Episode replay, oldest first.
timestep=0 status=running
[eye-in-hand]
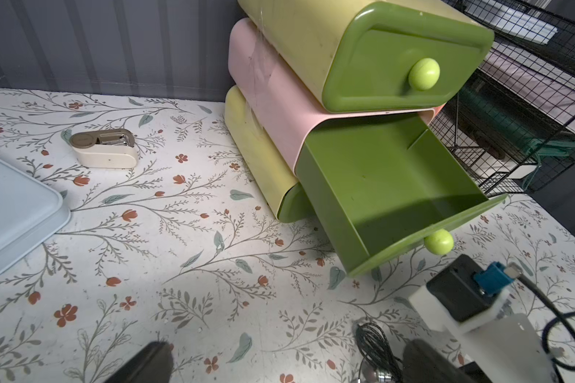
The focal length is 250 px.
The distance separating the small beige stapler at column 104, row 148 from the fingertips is 31.4 centimeters.
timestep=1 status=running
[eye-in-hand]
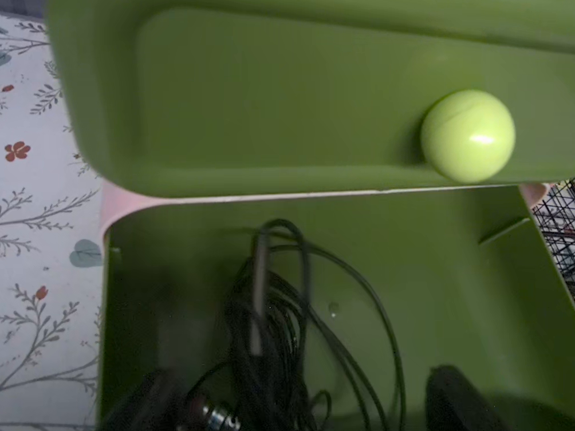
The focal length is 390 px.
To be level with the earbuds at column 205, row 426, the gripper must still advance 2.3 centimeters.
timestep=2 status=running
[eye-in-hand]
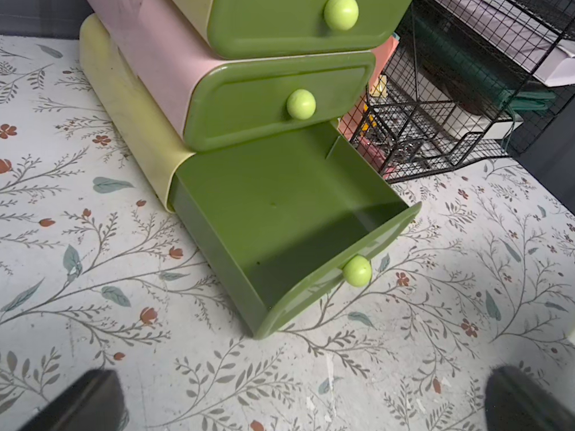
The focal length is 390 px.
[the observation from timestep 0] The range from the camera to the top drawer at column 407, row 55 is 20.1 centimeters.
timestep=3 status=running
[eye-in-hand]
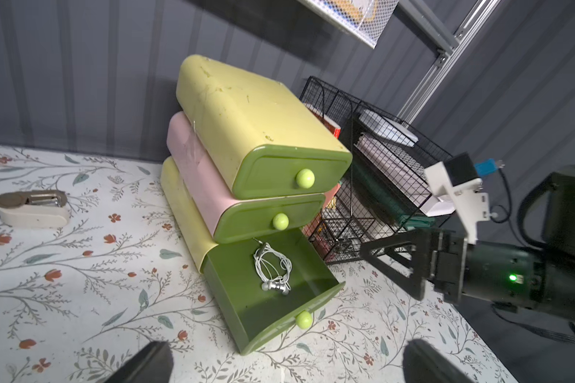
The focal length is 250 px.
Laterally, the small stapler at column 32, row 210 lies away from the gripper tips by 31.6 centimeters to the left.
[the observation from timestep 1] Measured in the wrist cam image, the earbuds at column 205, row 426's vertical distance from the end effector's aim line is 5.4 centimeters down.
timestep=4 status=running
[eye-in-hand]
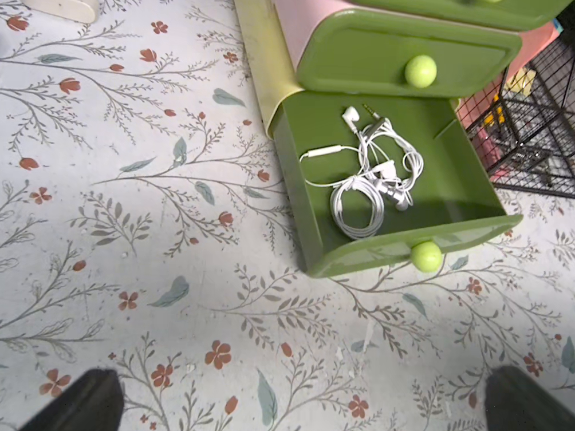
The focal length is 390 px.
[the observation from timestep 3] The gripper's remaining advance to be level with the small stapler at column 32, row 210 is 21.3 centimeters.
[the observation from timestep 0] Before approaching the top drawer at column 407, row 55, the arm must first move 10.1 centimeters to the right and 10.5 centimeters up.
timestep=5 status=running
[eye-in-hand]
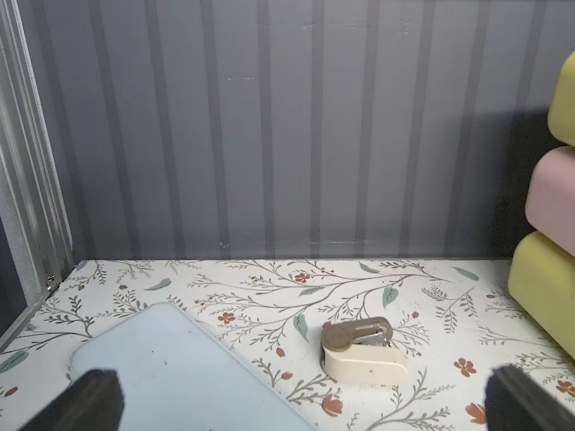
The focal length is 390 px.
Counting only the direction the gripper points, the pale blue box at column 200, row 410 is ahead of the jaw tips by 9.6 centimeters.
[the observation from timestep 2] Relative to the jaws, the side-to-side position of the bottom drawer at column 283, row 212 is 1.3 centimeters to the left.
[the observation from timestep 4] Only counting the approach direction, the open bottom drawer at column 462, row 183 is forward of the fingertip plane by 28.1 centimeters.
